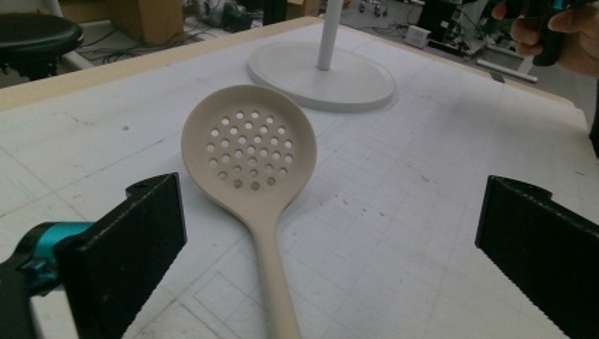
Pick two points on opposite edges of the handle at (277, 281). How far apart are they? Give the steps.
Actual size: about 1.4 cm
Opposite edges: (263, 284), (286, 280)
Size in the image = sqrt((286 - 263)^2 + (284 - 280)^2) = 23 px
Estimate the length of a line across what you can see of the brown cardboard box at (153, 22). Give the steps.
Actual size: about 47.8 cm
Opposite edges: (113, 22), (182, 22)
Size in the image = 182 - 113 = 69 px
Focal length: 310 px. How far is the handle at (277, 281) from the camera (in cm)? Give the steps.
Depth = focal length * actual size / size in the image = 310 * 1.4 / 23 = 18.9 cm
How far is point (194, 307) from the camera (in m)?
0.170
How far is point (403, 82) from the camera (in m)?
0.478
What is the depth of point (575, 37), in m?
0.340
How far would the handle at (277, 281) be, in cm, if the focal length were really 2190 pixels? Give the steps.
Depth = focal length * actual size / size in the image = 2190 * 1.4 / 23 = 133.3 cm
